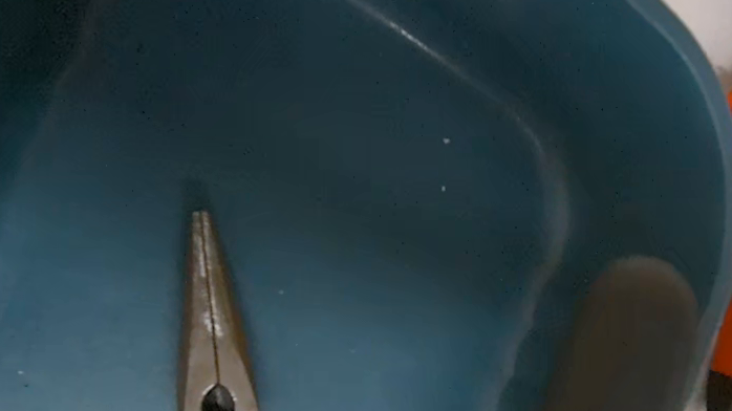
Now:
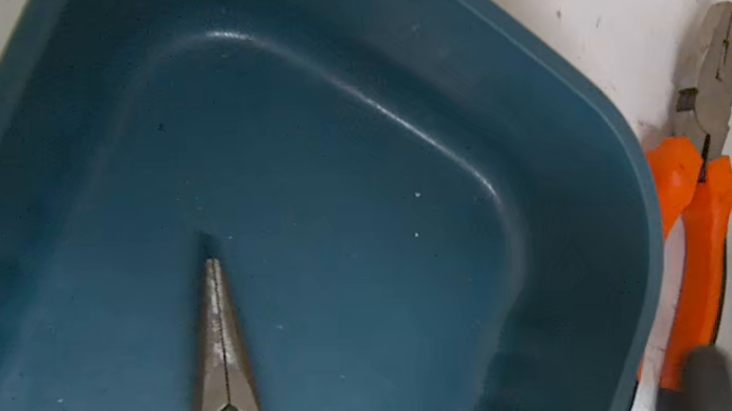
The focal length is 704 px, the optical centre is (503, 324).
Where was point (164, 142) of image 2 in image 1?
[142, 66]
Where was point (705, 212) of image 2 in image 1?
out of view
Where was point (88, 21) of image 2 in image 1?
out of view
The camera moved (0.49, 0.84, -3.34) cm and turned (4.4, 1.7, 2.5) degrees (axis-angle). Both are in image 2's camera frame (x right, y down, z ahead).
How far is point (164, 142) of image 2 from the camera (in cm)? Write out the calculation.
Match in image 1: (142, 66)
Lens distortion: small, but non-square pixels can throw off triangulation
Depth by eye ≈ 19.8 cm
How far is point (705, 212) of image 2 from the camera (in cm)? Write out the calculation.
Match in image 1: out of view, so can't triangulate
Depth by eye ≈ 28.0 cm
